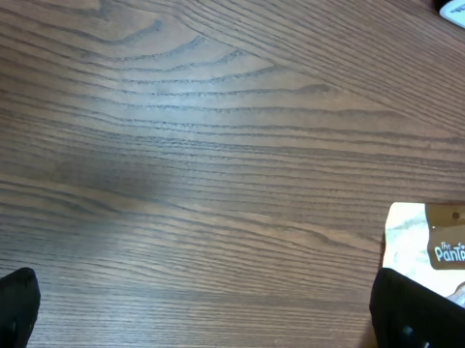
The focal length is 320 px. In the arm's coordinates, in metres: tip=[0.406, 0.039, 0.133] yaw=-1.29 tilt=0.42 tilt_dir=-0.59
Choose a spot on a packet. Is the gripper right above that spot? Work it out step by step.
Packet: pixel (445, 238)
Going straight down, the gripper lands at: (135, 185)
Error right in the image ≈ 0.311 m
Error up in the image ≈ -0.073 m
Image right, in the arm's axes = (cos(yaw), sin(yaw)) = (cos(-1.29), sin(-1.29)) = (0.277, -0.961)
Image up, in the arm's axes = (-sin(yaw), cos(yaw)) = (0.961, 0.277)
Move = error right × image right + error up × image up = 0.311 × (0.277, -0.961) + (-0.073) × (0.961, 0.277) = (0.016, -0.319) m
Target = tip + move = (0.406, 0.039) + (0.016, -0.319) = (0.422, -0.280) m
Distance to move = √(0.016² + (-0.319)²) = 0.319 m
Lined up (within 0.02 m)? 0.319 ≥ 0.02, so no
